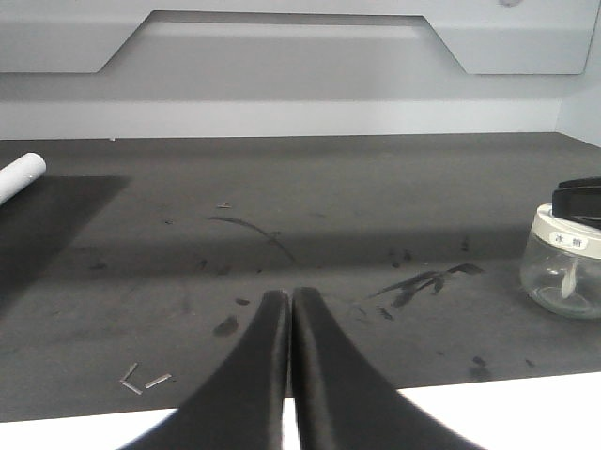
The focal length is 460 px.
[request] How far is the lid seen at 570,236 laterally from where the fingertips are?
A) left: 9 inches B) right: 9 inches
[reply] B
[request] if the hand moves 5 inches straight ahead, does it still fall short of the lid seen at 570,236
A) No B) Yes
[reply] B
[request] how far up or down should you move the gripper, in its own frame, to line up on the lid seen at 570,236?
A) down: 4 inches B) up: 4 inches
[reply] A
